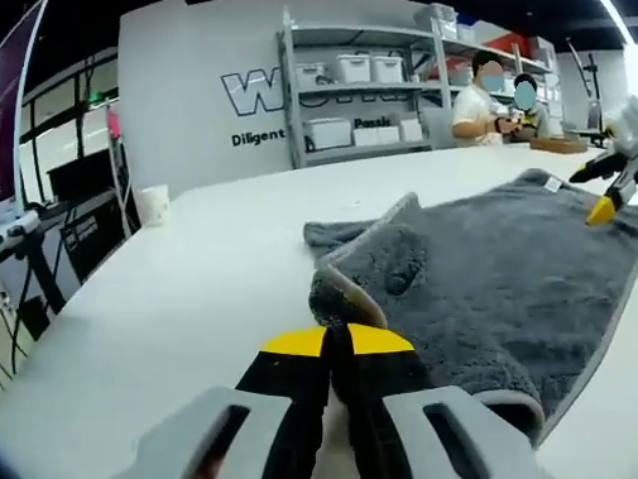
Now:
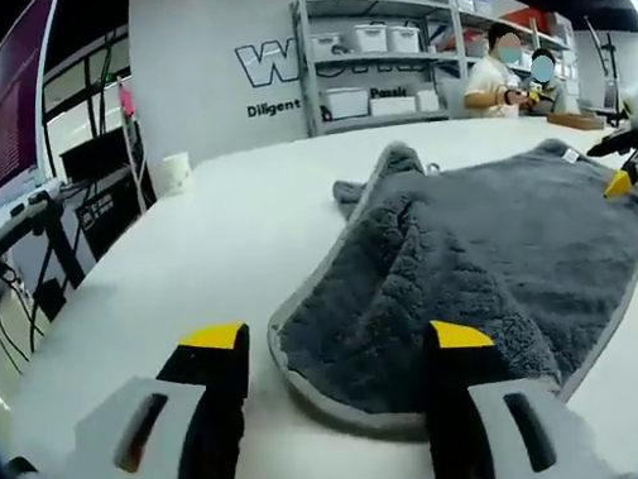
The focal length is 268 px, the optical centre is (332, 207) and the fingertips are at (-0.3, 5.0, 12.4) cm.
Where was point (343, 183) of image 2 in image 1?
[315, 225]
